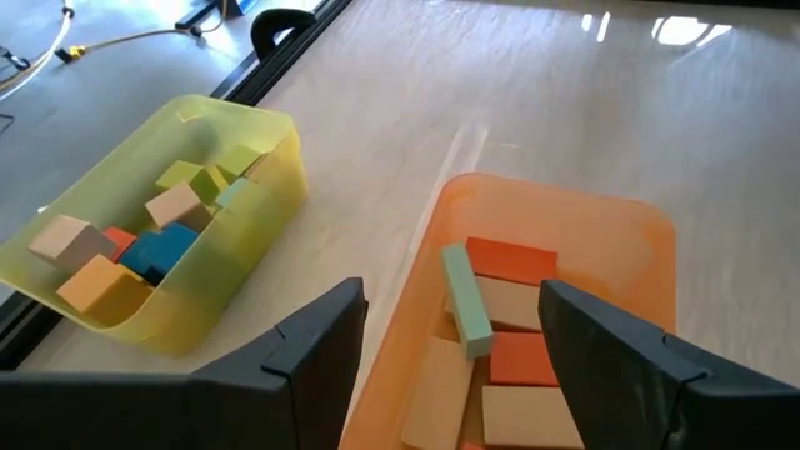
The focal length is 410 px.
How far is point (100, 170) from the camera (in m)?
0.30
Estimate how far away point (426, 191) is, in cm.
33.3
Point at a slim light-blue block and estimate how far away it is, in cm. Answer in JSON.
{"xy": [465, 299], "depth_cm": 22.3}
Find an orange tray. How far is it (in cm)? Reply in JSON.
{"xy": [609, 235], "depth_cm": 24.4}
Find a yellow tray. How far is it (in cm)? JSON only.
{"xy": [198, 125], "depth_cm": 34.7}
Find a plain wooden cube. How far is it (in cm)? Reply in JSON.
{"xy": [70, 241], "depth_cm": 26.1}
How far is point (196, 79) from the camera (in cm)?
210.3
